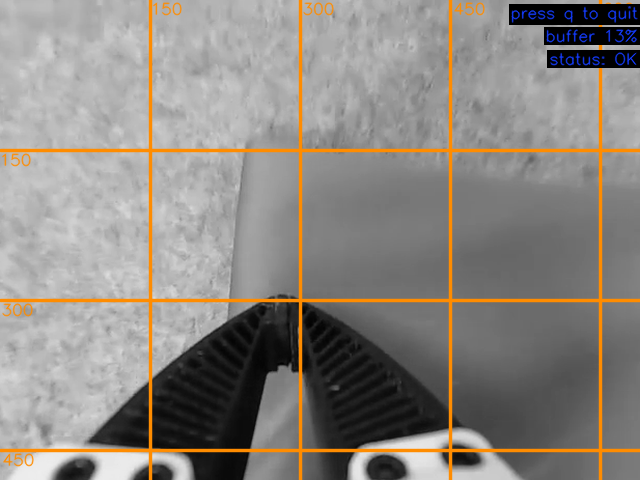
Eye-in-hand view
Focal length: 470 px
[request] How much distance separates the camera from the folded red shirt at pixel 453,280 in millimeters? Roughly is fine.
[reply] The folded red shirt at pixel 453,280 appears at a camera distance of 138 mm.
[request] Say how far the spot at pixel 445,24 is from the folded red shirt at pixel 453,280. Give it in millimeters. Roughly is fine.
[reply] The distance of the spot at pixel 445,24 from the folded red shirt at pixel 453,280 is about 81 mm.
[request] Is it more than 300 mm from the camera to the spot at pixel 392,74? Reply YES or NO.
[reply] NO
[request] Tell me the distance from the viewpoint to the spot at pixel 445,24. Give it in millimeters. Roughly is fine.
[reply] The spot at pixel 445,24 appears at a camera distance of 150 mm.
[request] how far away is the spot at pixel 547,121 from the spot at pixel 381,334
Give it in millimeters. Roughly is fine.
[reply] The straight-line distance between the spot at pixel 381,334 and the spot at pixel 547,121 is 88 mm.
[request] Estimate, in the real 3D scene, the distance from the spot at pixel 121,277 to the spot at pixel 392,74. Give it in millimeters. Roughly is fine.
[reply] The spot at pixel 121,277 and the spot at pixel 392,74 sit about 107 mm from each other.
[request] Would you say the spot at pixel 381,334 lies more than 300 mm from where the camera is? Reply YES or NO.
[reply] NO
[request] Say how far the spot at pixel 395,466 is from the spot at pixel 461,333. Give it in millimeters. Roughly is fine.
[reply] In the real scene, the spot at pixel 395,466 and the spot at pixel 461,333 are separated by 69 mm, point to point.
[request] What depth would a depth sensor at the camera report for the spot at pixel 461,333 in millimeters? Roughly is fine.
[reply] The distance from the camera to the spot at pixel 461,333 is 137 mm.
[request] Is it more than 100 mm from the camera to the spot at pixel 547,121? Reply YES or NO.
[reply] YES
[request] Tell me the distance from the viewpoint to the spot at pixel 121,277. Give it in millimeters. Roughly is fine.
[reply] The photo places the spot at pixel 121,277 at a depth of 147 mm.
